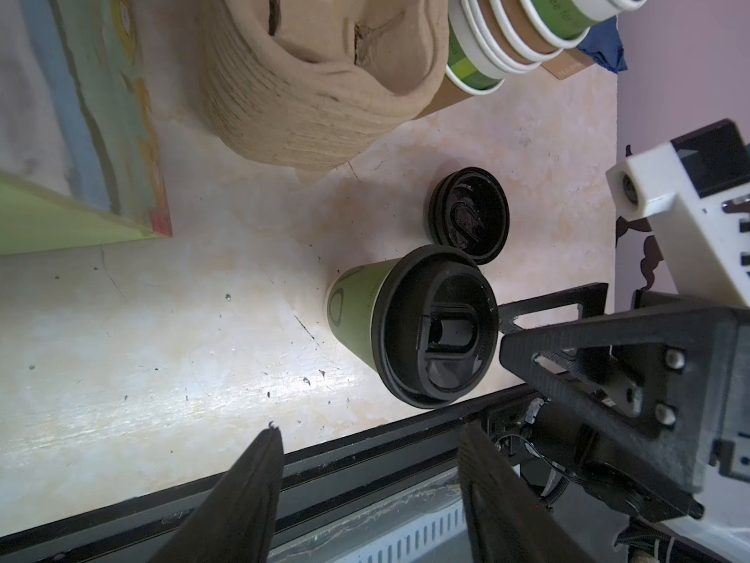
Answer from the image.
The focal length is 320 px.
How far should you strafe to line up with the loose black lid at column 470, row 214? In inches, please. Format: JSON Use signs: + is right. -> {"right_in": 4.3}
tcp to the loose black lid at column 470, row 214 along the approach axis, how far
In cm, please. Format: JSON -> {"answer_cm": 25.8}
